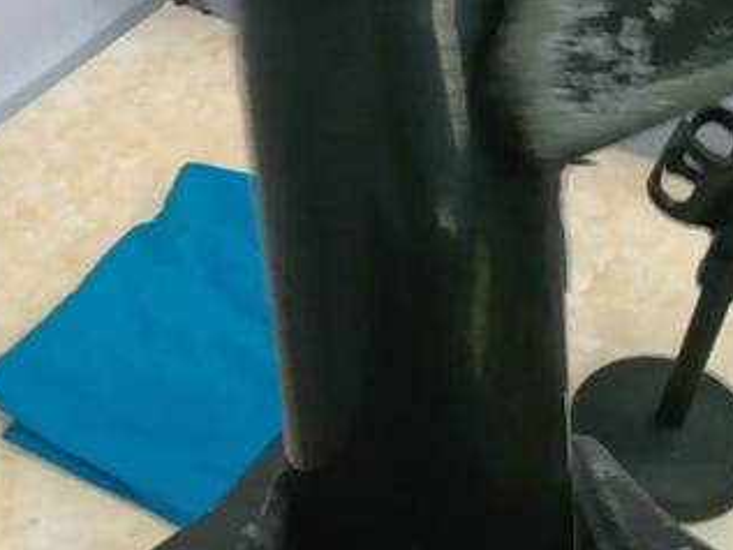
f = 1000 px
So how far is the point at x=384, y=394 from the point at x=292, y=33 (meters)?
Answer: 0.038 meters
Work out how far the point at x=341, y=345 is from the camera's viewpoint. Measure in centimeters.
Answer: 10.6 centimeters
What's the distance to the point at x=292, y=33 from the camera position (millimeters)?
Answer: 100 millimeters
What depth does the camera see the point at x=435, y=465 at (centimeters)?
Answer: 10.5 centimeters
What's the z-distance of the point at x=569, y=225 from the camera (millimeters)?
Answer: 708 millimeters
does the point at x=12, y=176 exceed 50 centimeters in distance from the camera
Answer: Yes
